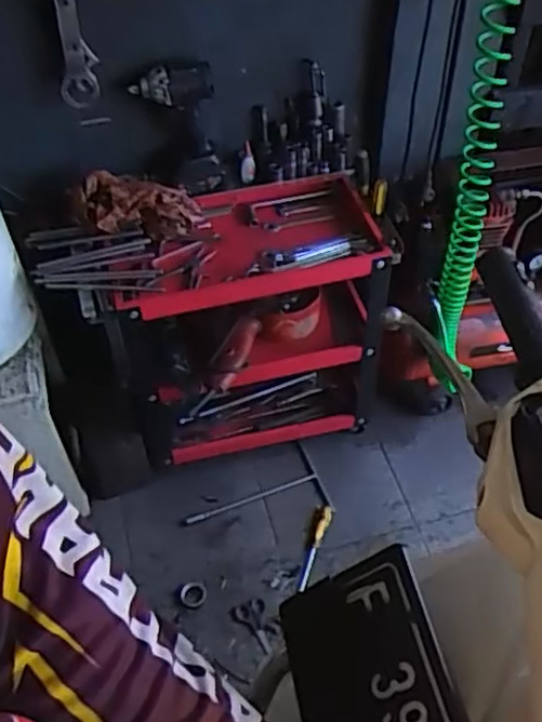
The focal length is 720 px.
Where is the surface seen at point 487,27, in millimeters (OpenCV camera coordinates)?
(344, -530, 1116)

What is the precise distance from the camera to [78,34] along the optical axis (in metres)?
1.14

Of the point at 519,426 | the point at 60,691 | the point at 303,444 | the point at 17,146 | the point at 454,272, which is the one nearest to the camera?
the point at 60,691

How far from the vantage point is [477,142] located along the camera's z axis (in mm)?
1269

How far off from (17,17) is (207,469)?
0.95m

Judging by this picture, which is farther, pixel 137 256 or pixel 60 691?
pixel 137 256

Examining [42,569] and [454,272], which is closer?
[42,569]

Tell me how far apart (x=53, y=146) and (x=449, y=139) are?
730mm

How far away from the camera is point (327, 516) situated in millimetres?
1508

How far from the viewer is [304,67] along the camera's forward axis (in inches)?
52.02

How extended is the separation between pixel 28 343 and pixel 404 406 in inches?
32.68

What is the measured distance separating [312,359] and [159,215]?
39.4 cm

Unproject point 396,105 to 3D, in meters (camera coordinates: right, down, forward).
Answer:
(0.267, -0.544, 1.507)

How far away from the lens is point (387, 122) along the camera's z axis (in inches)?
61.45

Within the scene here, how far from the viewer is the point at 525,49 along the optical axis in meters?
1.29

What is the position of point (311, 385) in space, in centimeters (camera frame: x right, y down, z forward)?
(9.3, 5.6, 164.8)

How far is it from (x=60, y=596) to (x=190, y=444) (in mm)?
1114

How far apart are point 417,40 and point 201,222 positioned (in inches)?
21.37

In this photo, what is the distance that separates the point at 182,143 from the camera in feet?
4.27

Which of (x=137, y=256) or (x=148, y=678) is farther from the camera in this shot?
(x=137, y=256)

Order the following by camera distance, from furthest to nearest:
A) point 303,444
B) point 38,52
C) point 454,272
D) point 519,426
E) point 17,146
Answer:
point 303,444 → point 454,272 → point 17,146 → point 38,52 → point 519,426

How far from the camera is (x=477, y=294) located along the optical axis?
59.55 inches

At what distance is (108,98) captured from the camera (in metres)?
1.24
